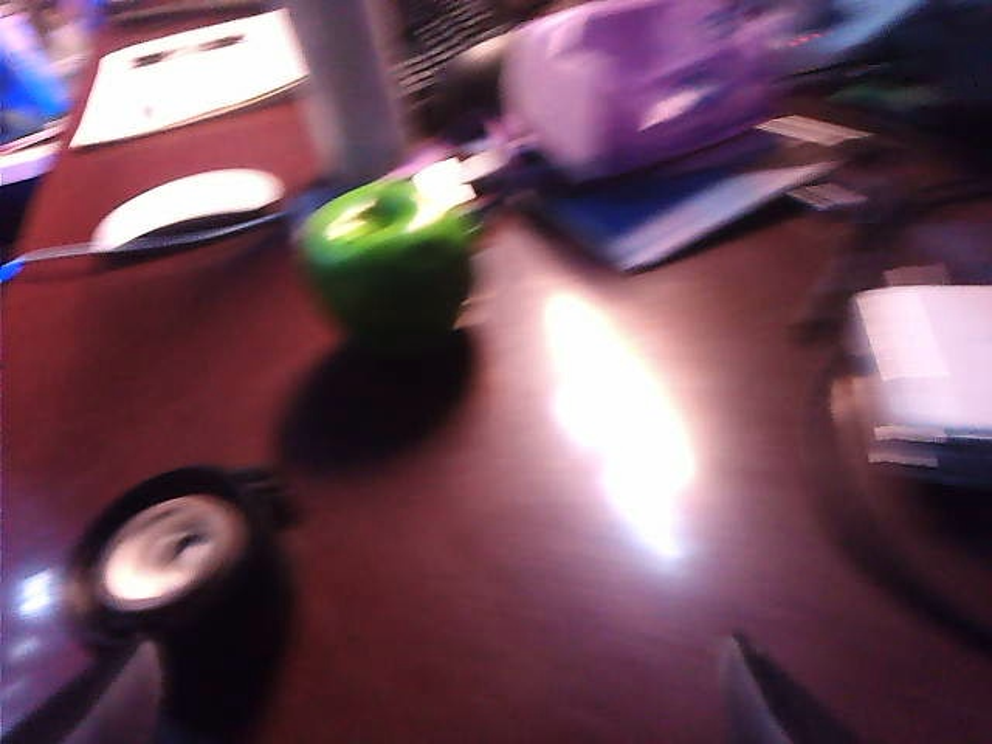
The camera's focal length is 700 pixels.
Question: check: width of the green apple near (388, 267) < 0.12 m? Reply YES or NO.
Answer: YES.

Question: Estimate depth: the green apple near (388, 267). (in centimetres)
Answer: Close to 28.7 cm.

